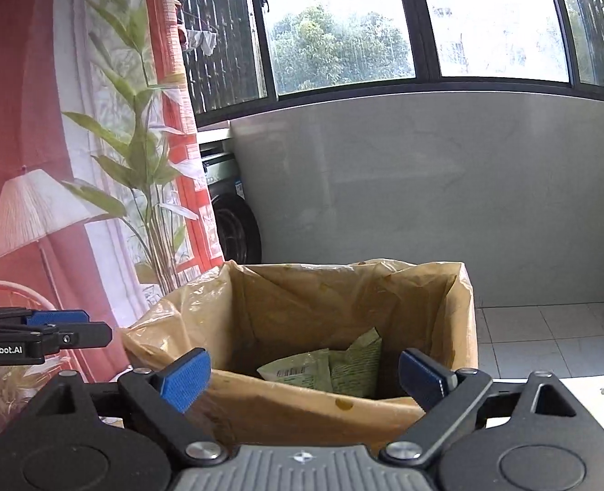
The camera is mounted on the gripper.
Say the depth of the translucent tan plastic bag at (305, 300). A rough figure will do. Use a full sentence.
The picture puts the translucent tan plastic bag at (305, 300) at a depth of 40 centimetres.

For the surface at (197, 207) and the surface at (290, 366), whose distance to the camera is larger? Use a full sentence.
Of the surface at (197, 207) and the surface at (290, 366), the one farther from the camera is the surface at (197, 207).

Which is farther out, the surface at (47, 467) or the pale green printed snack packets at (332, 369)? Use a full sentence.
Comparing the surface at (47, 467) with the pale green printed snack packets at (332, 369), the object at greater depth is the pale green printed snack packets at (332, 369).

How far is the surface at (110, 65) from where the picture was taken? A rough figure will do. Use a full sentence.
The camera is separated from the surface at (110, 65) by 58 centimetres.

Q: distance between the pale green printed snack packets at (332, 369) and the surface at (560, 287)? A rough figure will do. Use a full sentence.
From the pale green printed snack packets at (332, 369) to the surface at (560, 287) it is 151 centimetres.

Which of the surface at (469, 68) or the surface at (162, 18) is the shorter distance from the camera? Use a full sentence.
Between the surface at (469, 68) and the surface at (162, 18), the one closer to the camera is the surface at (162, 18).

